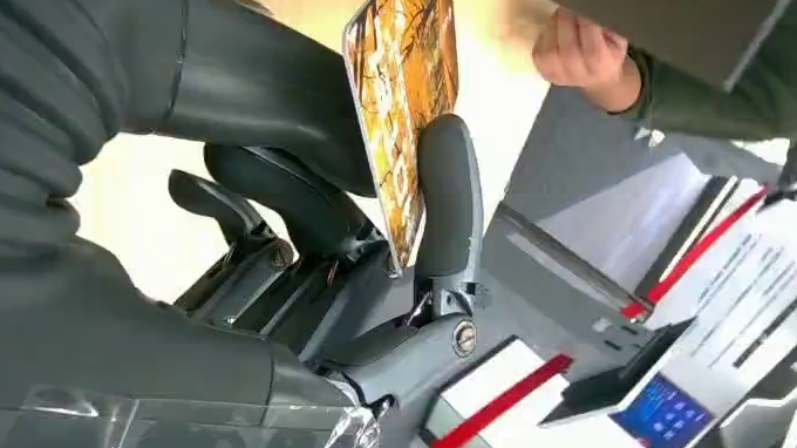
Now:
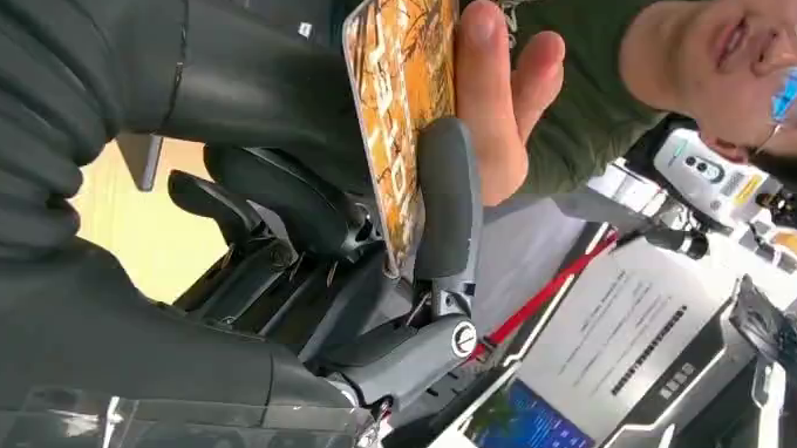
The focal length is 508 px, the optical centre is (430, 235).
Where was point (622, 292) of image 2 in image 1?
[748, 258]
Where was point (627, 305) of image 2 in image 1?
[754, 272]
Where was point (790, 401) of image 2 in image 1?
out of view
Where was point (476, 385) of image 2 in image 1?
[656, 341]
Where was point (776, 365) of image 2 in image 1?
out of view
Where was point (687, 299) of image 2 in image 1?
out of view
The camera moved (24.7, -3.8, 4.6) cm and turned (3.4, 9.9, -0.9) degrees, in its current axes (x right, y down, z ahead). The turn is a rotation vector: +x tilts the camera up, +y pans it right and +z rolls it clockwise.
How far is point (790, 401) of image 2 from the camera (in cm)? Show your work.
Match in image 1: out of view, so can't triangulate
Estimated depth: about 397.1 cm
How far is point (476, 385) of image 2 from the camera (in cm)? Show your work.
Match in image 1: (656, 341)
Lens distortion: small
With the camera's turn undone = (656, 341) rotated by (-3.4, -9.9, 0.9) degrees = (558, 369)
Parallax in x = 558 - 476 = 82 px
Pixels from centre = 558 - 430 = 128 px
Depth = (focal length * move right - pixels from centre * move ahead) / parallax = (508 * 24.7 - 128 * 4.6) / 82 = (12547.6 - 588.8) / 82 = 11958.8 / 82 = 145.8 cm
